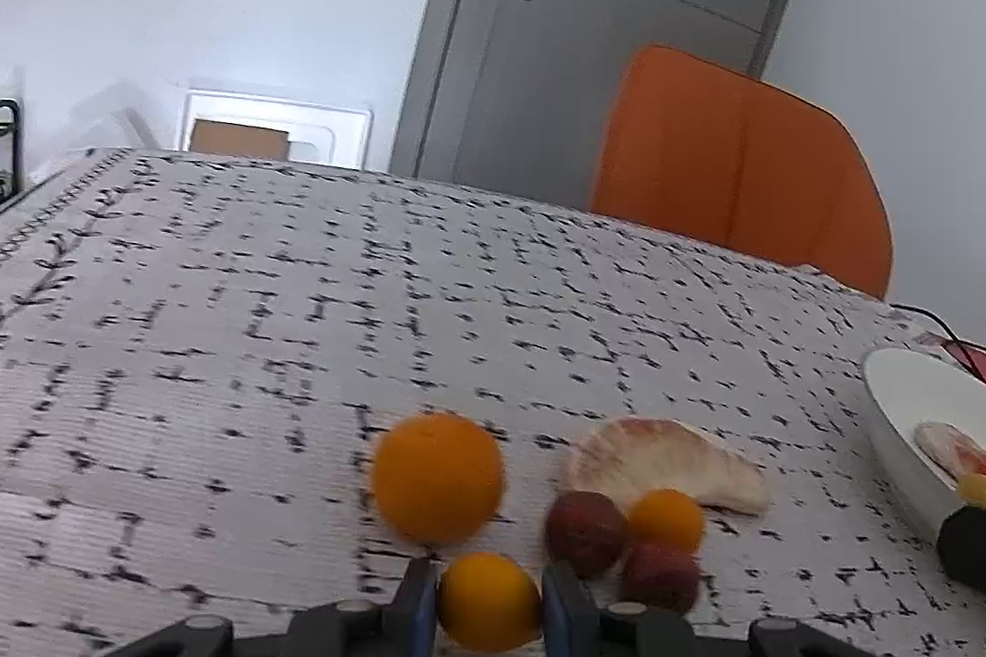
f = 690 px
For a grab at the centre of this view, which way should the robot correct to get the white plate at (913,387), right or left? right
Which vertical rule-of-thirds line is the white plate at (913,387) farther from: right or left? left
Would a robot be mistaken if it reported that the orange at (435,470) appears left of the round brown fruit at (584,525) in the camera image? no
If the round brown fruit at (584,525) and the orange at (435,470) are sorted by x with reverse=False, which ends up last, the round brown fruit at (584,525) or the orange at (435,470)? the round brown fruit
